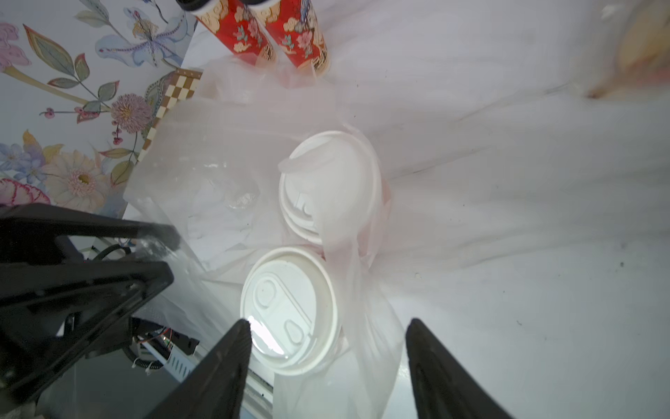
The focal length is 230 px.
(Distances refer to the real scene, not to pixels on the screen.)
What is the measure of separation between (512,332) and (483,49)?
0.35 meters

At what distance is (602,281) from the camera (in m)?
0.25

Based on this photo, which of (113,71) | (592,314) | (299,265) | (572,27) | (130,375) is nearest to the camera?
(299,265)

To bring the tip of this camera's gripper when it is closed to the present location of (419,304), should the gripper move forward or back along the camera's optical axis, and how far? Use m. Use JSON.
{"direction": "forward", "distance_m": 0.208}

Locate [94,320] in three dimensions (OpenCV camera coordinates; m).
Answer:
(-0.123, 0.059, 0.124)

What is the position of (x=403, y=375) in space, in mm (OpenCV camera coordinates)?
(96, 205, 294)

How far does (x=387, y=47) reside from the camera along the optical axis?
15.40 inches

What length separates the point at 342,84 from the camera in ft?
1.34

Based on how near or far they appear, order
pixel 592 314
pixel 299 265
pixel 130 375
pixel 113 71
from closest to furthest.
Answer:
pixel 299 265, pixel 592 314, pixel 130 375, pixel 113 71

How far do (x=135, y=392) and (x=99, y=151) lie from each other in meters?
0.50

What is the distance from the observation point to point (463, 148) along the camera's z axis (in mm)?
319

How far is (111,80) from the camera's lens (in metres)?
0.54

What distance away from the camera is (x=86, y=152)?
53.6 cm

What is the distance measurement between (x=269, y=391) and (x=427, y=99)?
473 millimetres

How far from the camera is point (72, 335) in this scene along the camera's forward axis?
0.389 feet

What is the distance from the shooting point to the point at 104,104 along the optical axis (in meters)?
0.55

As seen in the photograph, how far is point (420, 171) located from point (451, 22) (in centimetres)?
22.6

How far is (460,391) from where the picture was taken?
0.06 metres

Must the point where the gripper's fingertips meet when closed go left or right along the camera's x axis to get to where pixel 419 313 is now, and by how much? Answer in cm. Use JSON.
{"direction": "right", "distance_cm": 11.8}

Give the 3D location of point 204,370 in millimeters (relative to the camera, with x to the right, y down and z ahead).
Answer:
(-36, 46, 68)

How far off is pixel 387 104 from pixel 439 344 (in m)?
0.35

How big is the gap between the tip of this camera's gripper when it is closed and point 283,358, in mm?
90

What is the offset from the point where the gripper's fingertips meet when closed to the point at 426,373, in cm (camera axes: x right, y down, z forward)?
(3.3, 0.3, -1.7)

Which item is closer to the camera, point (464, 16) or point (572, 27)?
point (572, 27)

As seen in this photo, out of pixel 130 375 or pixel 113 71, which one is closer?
pixel 130 375

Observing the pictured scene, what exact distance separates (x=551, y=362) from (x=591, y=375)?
0.102ft

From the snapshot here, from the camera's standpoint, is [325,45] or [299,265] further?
[325,45]
